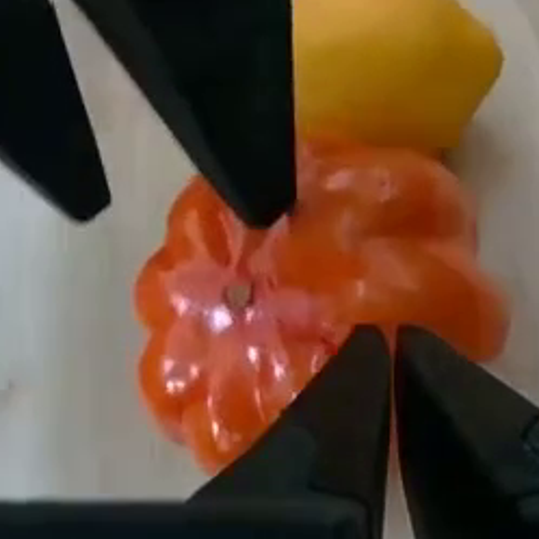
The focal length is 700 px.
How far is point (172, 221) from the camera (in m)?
0.151
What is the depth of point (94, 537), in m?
0.035
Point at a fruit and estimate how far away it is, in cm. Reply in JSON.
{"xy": [395, 53], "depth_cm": 17.1}
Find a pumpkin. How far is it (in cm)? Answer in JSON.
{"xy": [250, 297], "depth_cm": 13.3}
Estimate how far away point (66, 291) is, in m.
0.224
